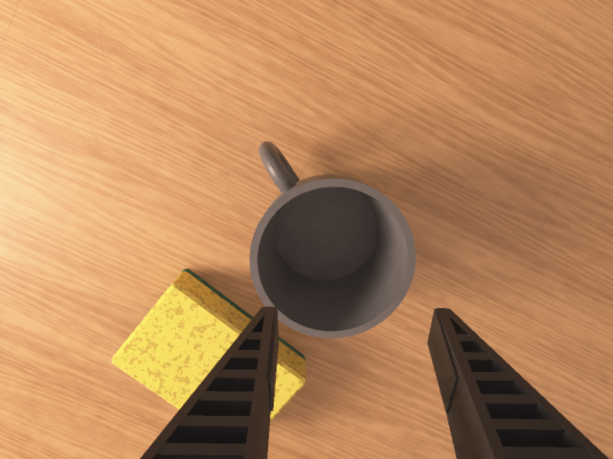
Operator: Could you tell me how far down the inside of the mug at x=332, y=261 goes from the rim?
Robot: 0.072 m
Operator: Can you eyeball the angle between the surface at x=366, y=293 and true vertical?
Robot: 5 deg
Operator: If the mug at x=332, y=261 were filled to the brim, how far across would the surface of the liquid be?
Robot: 0.082 m
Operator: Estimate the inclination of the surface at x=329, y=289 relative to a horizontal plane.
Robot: 84 deg
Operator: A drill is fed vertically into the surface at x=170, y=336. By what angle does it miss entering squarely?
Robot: 0 deg
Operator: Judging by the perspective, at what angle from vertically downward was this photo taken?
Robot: 13 deg
